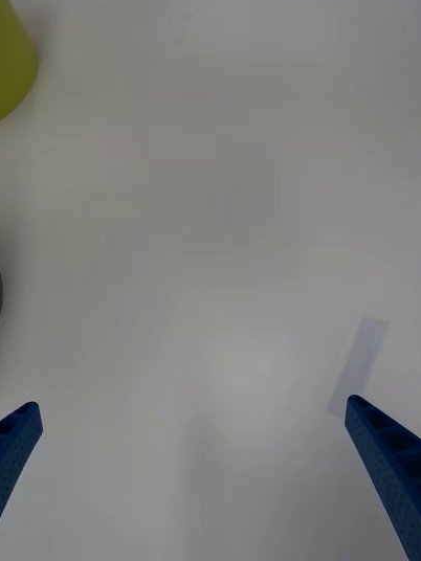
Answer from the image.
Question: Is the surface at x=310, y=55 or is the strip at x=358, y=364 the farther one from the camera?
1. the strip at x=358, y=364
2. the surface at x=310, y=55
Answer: 2. the surface at x=310, y=55

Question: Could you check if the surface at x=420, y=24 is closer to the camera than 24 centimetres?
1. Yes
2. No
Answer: 2. No

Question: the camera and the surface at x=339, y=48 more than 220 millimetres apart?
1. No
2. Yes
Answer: 2. Yes

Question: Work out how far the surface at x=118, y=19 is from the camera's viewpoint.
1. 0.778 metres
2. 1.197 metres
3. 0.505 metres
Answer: 3. 0.505 metres

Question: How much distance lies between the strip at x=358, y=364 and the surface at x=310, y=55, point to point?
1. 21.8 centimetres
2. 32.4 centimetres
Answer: 2. 32.4 centimetres

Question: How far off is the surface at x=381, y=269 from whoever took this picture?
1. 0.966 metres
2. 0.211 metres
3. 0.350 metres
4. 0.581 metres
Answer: 3. 0.350 metres

